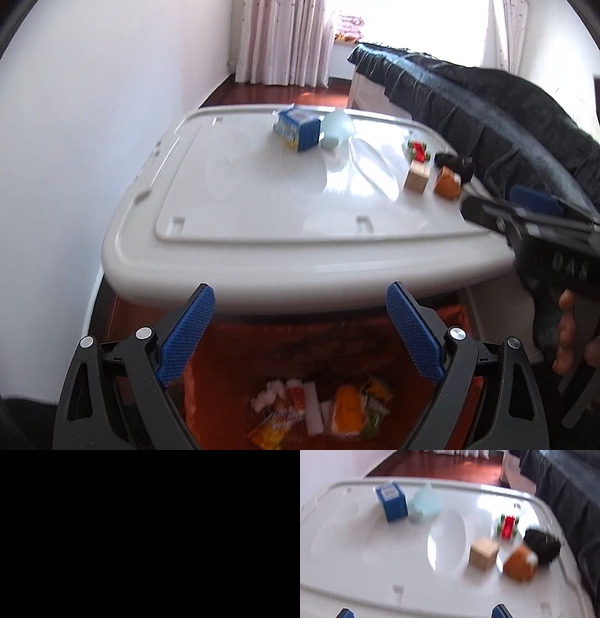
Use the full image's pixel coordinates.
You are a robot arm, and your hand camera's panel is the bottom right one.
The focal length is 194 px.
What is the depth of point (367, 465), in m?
1.182
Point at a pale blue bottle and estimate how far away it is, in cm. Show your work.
Pixel: (425, 504)
Endpoints: (415, 494), (432, 519)
Apparent size = sqrt((432 - 415)^2 + (519 - 494)^2) = 30 px
Real size: about 6.4 cm
Depth = focal length * real size / apparent size = 194 * 6.4 / 30 = 41.4 cm
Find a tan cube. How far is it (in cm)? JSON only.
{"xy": [483, 554], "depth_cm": 28.1}
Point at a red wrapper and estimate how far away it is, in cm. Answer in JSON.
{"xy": [507, 526], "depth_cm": 35.4}
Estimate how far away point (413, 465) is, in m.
1.564
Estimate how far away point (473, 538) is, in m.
0.354
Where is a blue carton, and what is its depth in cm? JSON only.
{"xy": [391, 501], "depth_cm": 35.7}
